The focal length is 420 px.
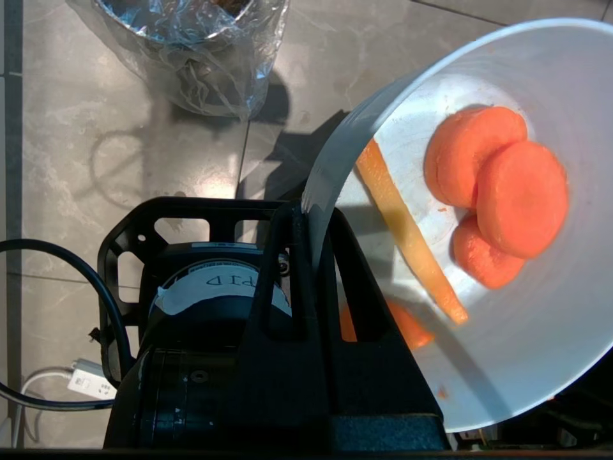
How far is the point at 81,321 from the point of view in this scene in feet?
2.48

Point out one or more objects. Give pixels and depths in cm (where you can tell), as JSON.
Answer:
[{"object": "trash bin", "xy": [195, 38], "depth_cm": 38.4}, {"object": "white dish", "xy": [597, 333]}, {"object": "thin pale yellow stick", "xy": [406, 223], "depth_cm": 19.6}]

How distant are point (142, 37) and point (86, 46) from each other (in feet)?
0.98

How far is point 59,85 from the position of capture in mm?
600

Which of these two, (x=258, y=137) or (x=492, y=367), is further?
(x=258, y=137)

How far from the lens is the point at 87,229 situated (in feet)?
2.27

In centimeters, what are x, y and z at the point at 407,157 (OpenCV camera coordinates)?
(4.4, -3.3, 19.2)

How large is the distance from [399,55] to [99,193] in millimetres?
557

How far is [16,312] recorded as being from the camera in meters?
0.71

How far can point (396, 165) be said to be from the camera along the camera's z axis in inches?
7.55

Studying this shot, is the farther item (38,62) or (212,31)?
(38,62)

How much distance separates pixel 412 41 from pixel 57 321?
0.82 meters

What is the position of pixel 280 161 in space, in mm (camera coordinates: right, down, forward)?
(-51, -119, 731)

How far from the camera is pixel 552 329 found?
0.20 m

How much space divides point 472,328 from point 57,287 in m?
0.75

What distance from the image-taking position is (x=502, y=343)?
0.688 feet

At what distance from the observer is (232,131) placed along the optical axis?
27.28 inches
